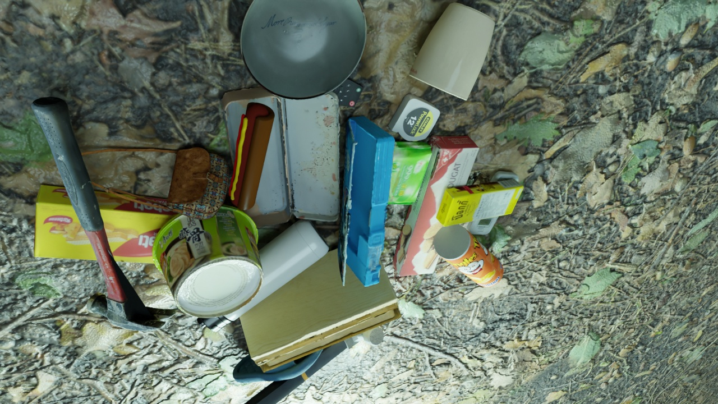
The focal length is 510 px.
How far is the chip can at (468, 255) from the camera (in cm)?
92.7
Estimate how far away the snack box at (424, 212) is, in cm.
86.9
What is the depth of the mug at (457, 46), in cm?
68.1
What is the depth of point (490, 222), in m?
0.906
